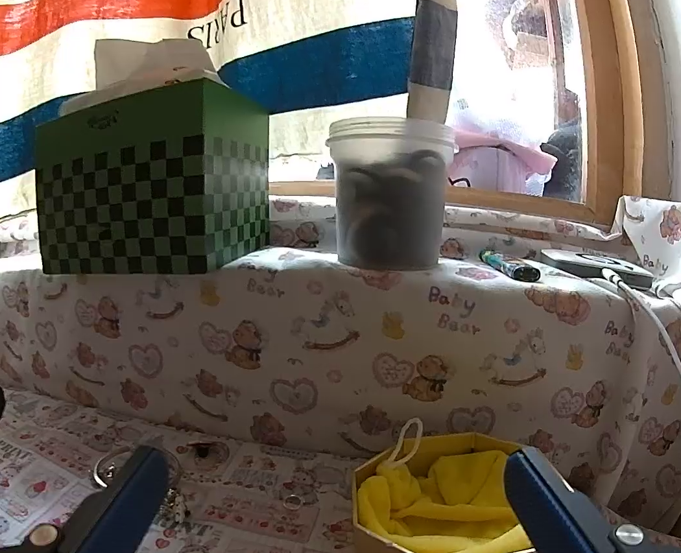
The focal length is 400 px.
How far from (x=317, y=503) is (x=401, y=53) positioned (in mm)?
324

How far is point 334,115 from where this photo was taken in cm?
31.7

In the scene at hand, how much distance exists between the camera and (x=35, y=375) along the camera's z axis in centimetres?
32.7

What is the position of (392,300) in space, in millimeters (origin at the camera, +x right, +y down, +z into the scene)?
(33, 15, 253)

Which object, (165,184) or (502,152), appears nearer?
(165,184)

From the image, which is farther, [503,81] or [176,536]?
[503,81]

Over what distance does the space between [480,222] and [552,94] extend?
0.212 m

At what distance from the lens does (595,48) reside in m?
0.330

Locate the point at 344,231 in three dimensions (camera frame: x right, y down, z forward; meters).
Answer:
(0.003, -0.032, 0.284)

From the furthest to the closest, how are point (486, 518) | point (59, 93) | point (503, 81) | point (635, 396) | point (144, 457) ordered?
point (503, 81), point (59, 93), point (635, 396), point (486, 518), point (144, 457)

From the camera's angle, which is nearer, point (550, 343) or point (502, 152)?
point (550, 343)

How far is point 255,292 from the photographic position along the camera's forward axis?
0.891 feet

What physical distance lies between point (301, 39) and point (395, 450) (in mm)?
320

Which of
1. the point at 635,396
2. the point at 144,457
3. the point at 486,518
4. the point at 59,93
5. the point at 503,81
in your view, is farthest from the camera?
the point at 503,81

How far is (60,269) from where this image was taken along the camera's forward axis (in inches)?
10.68

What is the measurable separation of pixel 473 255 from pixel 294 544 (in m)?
0.270

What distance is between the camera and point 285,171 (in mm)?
396

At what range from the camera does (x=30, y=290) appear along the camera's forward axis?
0.309 meters

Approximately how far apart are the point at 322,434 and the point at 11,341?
0.363 meters

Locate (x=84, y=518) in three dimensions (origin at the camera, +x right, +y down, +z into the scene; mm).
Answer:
(-54, 48, 59)

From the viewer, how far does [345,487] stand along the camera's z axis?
245mm

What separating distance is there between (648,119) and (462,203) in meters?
0.232

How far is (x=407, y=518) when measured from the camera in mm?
196
